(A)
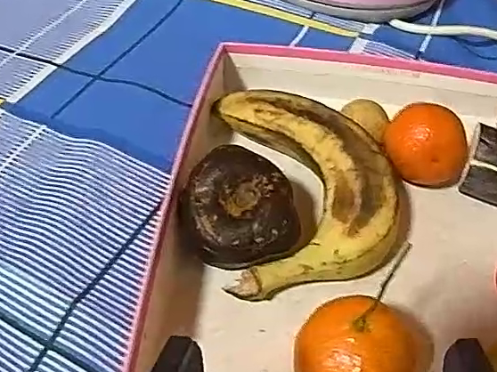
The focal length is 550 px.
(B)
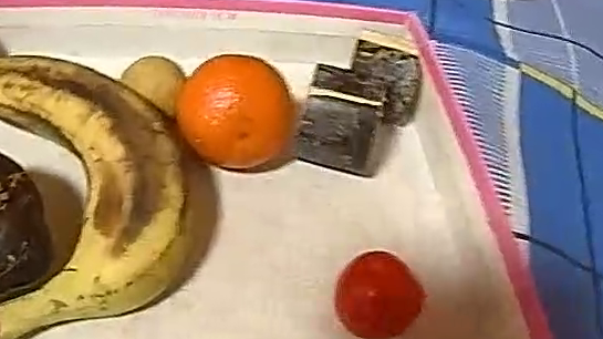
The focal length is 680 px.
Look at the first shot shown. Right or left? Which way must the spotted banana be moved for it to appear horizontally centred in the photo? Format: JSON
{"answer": "left"}
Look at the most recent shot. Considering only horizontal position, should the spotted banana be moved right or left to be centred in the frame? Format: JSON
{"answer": "right"}
